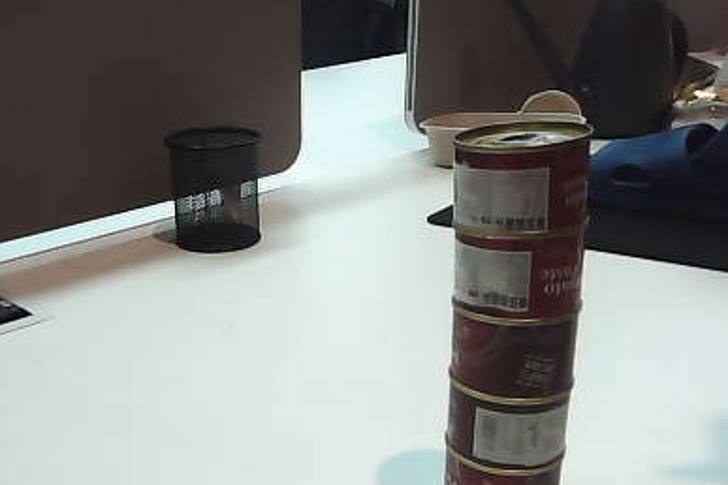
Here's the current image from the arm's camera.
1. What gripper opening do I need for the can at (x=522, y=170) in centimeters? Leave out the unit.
4.8
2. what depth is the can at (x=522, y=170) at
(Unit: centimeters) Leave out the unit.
32.3
